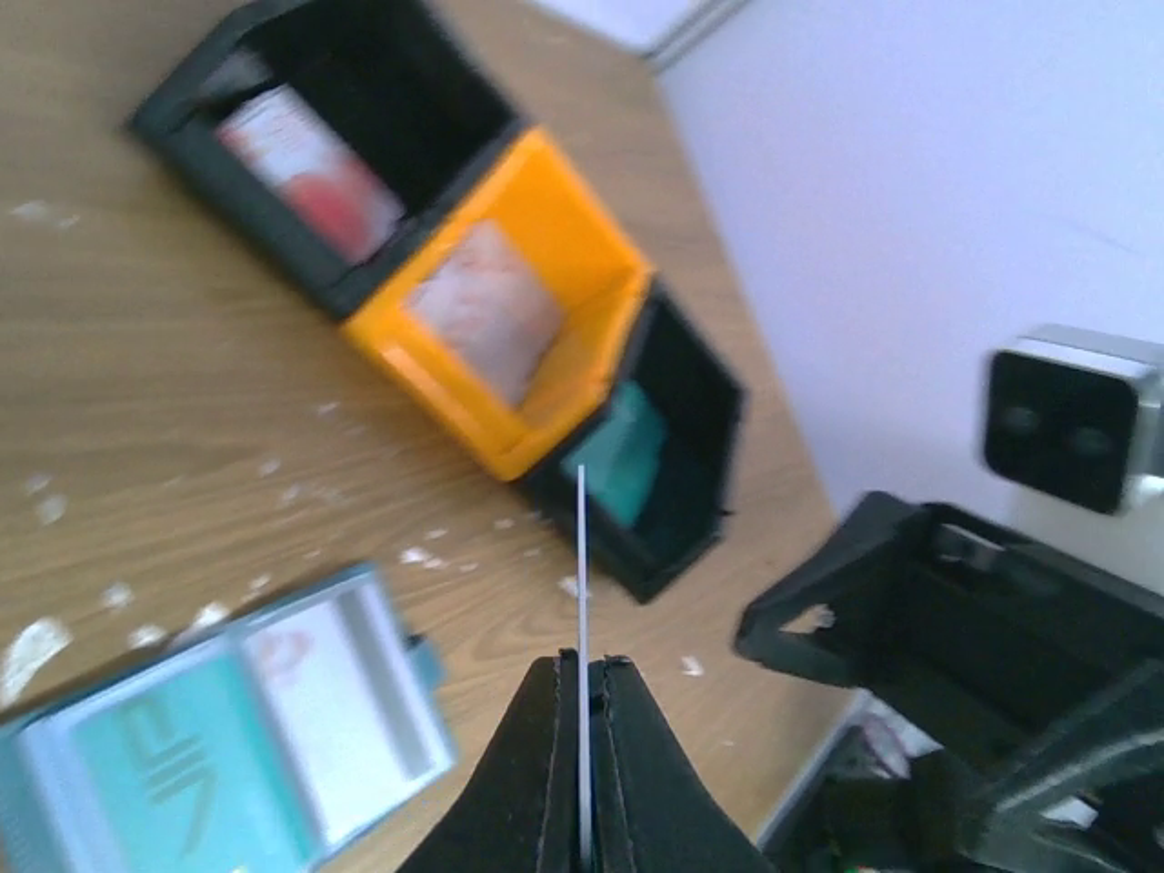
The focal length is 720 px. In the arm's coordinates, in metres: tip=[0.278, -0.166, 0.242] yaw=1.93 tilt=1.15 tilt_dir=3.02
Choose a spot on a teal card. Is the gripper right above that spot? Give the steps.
Teal card: pixel (195, 790)
Where the gripper would land: (102, 780)
Gap right in the picture ~ 0.030 m
Gap up in the picture ~ -0.002 m
Picture right, in the arm's axes = (cos(yaw), sin(yaw)) = (cos(1.93), sin(1.93)) = (-0.352, 0.936)
Picture up, in the arm's axes = (-sin(yaw), cos(yaw)) = (-0.936, -0.352)
Move = gap right * picture right + gap up * picture up = 0.030 * (-0.352, 0.936) + (-0.002) * (-0.936, -0.352) = (-0.009, 0.029) m
New position = tip + move = (0.278, -0.166) + (-0.009, 0.029) = (0.269, -0.137) m
Distance to move = sqrt((-0.009)**2 + 0.029**2) = 0.030 m
Lined up (within 0.02 m)? 0.030 >= 0.02, so no
